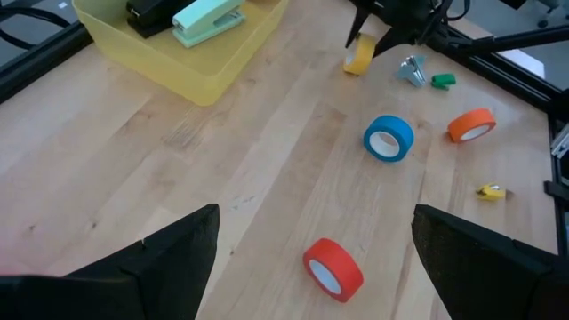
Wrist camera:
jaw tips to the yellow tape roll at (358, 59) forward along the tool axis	382 mm.
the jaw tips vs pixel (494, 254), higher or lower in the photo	Higher.
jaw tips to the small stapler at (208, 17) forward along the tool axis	354 mm.
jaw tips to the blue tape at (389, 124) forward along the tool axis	271 mm.
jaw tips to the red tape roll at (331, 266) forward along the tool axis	123 mm.
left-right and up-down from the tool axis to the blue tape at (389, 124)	Right: 122 mm; down: 25 mm.
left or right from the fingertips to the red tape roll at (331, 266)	Right.
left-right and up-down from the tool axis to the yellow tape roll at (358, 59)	Right: 101 mm; up: 55 mm.
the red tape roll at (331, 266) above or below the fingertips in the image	Below.
